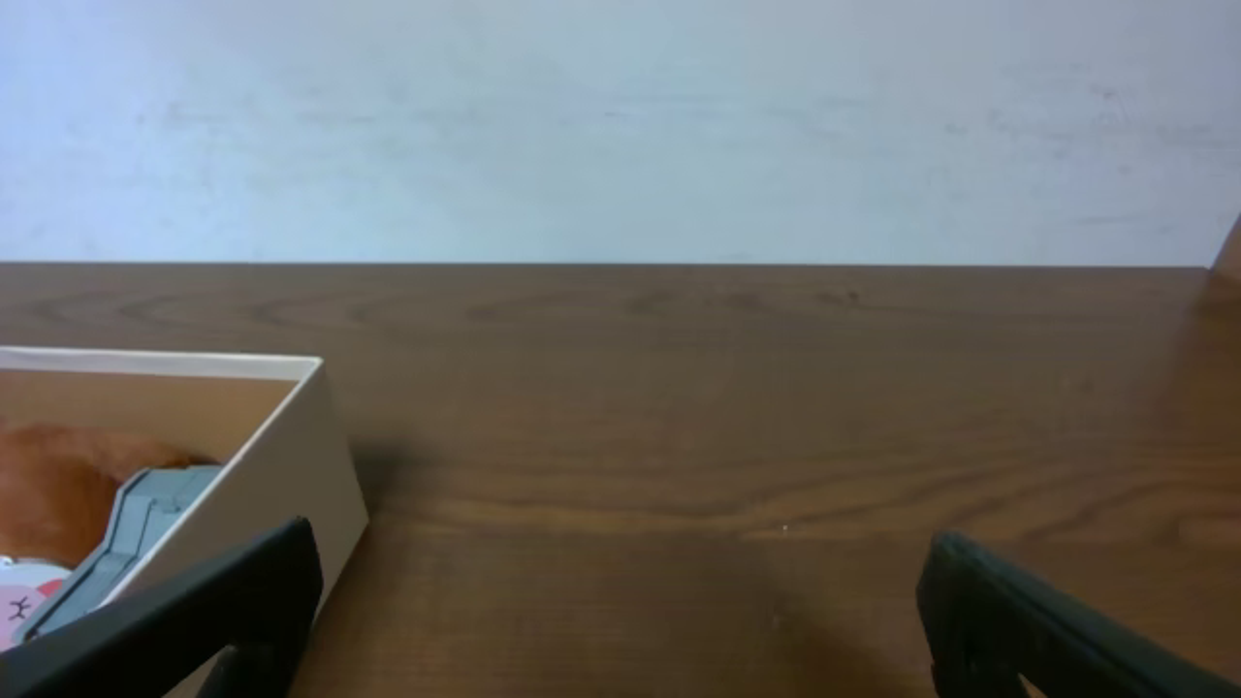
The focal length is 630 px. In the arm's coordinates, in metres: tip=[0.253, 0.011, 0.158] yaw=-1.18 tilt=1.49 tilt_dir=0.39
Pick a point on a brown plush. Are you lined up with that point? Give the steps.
Brown plush: at (66, 464)
Going straight down, the gripper lands: below the image
Error right in the image ≈ -0.218 m
Error up in the image ≈ 0.124 m
Image right, in the arm's axes = (cos(yaw), sin(yaw)) = (cos(-1.18), sin(-1.18)) = (0.381, -0.925)
Image up, in the arm's axes = (-sin(yaw), cos(yaw)) = (0.925, 0.381)
Move = error right · image right + error up · image up = -0.218 · (0.381, -0.925) + 0.124 · (0.925, 0.381) = (0.032, 0.249) m
Target = tip + move = (0.253, 0.011) + (0.032, 0.249) = (0.285, 0.260) m
Length of the move = √(0.032² + 0.249²) = 0.251 m
Lined up (within 0.02 m)? 0.251 ≥ 0.02, so no
